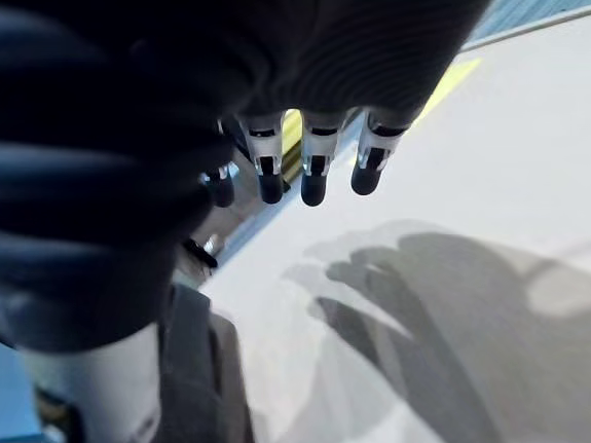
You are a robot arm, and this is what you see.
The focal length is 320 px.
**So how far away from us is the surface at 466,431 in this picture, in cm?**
In this image, the depth of the surface at 466,431 is roughly 8.4 centimetres.

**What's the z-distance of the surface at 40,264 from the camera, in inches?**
From the lens, the surface at 40,264 is about 2.2 inches away.

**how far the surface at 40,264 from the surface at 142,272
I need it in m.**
Measured point to point, the surface at 40,264 and the surface at 142,272 are 0.017 metres apart.

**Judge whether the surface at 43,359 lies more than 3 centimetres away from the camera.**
Yep

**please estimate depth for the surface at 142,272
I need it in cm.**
Seen from the camera, the surface at 142,272 lies at a depth of 6.1 centimetres.

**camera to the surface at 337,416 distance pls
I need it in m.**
Relative to the camera, the surface at 337,416 sits at a depth of 0.108 metres.

